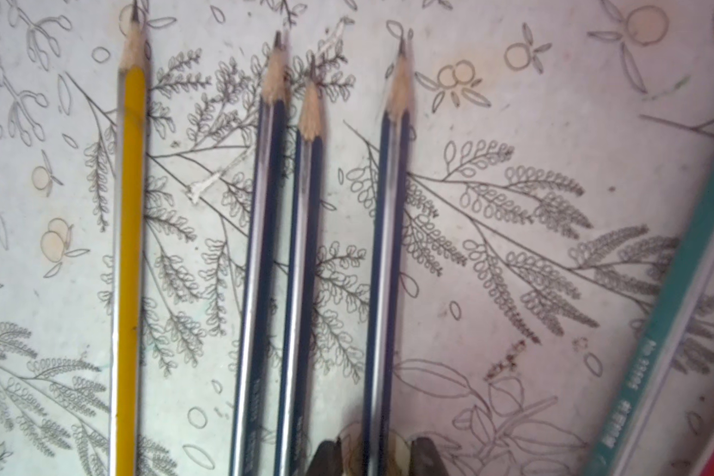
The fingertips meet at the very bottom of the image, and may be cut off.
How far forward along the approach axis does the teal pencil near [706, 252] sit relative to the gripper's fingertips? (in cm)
0.8 centimeters
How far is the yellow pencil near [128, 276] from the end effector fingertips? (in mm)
85 millimeters
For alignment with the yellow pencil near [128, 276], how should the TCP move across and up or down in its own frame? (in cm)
7.2 centimeters to the left, then 3.6 centimeters up
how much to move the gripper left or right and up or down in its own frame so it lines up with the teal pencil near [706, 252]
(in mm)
70 millimeters to the right, then 54 millimeters up
